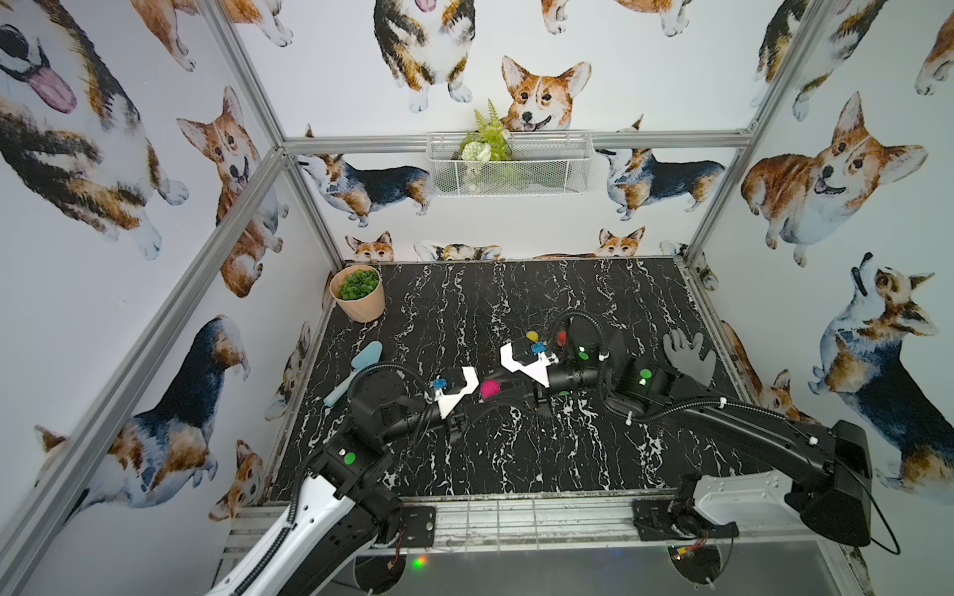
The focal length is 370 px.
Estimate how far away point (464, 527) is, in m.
0.76
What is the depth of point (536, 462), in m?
0.84
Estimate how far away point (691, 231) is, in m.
1.20
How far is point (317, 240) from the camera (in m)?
1.15
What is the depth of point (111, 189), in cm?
52.6
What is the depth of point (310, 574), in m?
0.54
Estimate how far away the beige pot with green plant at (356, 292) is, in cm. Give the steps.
Actual size ≈ 17.8 cm
Endpoints: (352, 262), (361, 323)
Apparent size = √((361 − 352)² + (323 − 262)²) = 62 px
Depth = focal length × actual size / apparent size = 370 × 17.8 / 62 = 106.2 cm
